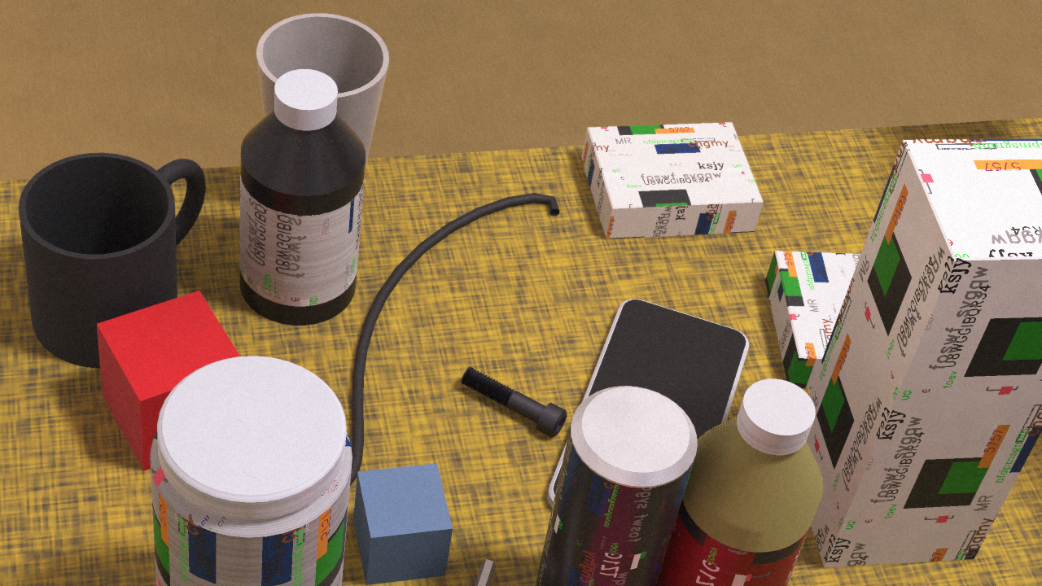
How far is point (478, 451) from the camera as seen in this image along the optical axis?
2.913ft

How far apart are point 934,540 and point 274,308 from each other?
1.150 ft

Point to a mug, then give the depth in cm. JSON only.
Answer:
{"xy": [97, 223], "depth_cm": 91.9}

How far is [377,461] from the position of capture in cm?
87.6

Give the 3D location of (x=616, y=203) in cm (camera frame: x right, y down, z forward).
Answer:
(5.3, -4.9, 98.6)

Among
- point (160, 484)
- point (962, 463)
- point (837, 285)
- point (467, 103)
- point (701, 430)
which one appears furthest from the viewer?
point (467, 103)

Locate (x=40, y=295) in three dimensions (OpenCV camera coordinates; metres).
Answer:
(-0.234, 0.001, 0.871)

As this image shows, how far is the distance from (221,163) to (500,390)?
3.587ft

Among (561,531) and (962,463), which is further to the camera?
(962,463)

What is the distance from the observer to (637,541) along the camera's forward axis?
749 mm

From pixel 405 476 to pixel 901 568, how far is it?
0.248 metres

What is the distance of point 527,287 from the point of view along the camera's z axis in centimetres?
96.9

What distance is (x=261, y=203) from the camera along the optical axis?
0.875 meters

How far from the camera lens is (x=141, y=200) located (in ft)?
2.961

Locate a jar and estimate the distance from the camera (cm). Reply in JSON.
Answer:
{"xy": [251, 478], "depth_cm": 67.5}

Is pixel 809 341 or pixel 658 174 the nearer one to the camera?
pixel 809 341

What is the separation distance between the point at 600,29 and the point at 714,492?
148.2 centimetres

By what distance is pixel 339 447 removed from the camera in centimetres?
69.1

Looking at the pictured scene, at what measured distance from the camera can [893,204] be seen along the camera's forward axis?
769mm
